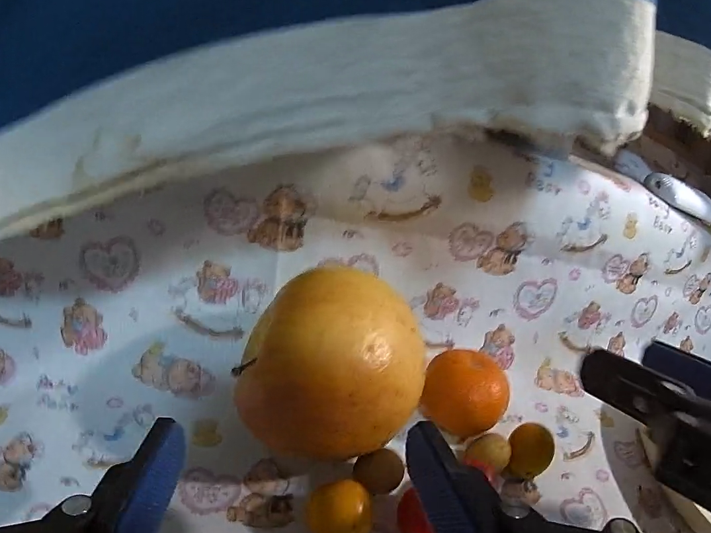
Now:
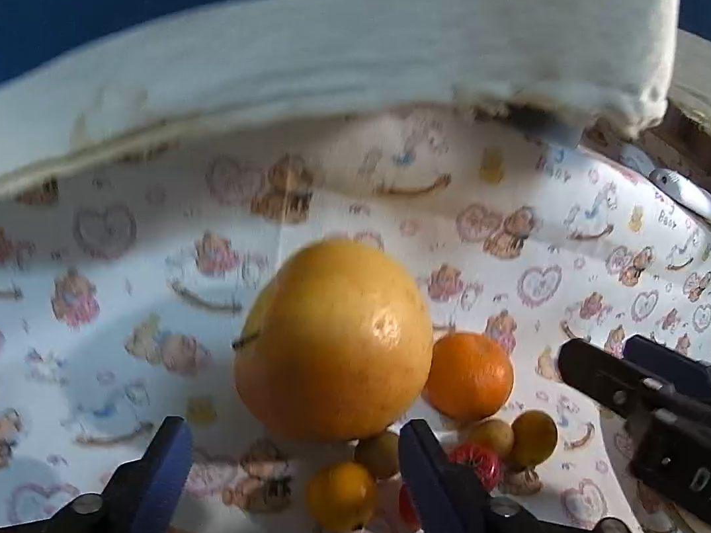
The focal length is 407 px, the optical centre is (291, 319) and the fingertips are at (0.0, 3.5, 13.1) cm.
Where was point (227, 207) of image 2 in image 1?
[225, 237]
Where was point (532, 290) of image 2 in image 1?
[528, 303]
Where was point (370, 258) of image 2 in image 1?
[361, 283]
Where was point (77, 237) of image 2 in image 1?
[83, 268]
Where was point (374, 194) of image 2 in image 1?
[366, 218]
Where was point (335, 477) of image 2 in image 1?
[333, 494]
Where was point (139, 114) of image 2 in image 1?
[134, 157]
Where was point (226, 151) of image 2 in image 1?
[221, 184]
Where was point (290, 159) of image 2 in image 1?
[283, 188]
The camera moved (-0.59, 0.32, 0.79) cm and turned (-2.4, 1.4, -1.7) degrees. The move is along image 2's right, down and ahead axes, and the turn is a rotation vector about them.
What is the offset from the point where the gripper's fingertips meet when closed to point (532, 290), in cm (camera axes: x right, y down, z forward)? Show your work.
Same point in image 1: (528, 303)
Lens distortion: too large to triangulate
Depth ≈ 23.2 cm
Right of the camera ≈ 15.8 cm
Down from the camera ≈ -1.9 cm
From the fingertips = (right, down, depth) − fingertips = (15.8, -1.9, 23.2) − (0.0, 3.5, 13.1) = (15.8, -5.4, 10.1) cm
If I closed now, would that point be between the fingertips? no
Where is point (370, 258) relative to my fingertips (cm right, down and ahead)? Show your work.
Same point in image 1: (361, 283)
Lens distortion: small
Without the rotation = (361, 283) rotated by (2.4, -1.4, 1.7) degrees = (352, 268)
Shift in x = 352 − 370 = -18 px
Pixels from centre = 352 − 291 = 61 px
Depth = (focal length × move right − pixels from centre × move ahead) / shift = (407 × (-0.59) − 61 × 0.79) / (-18) = (-240.13 − 48.19) / (-18) = -288.32 / (-18) = 16.0 cm
Right of the camera = (x − centre x) × depth / focal length = (370 − 291) × 16.0 / 407 = 3.1 cm
Down from the camera = (y − centre y) × depth / focal length = (258 − 319) × 16.0 / 407 = -2.4 cm
From the fingertips = (right, down, depth) − fingertips = (3.1, -2.4, 16.0) − (0.0, 3.5, 13.1) = (3.1, -5.9, 2.9) cm
If I closed now, would that point be between the fingertips? no
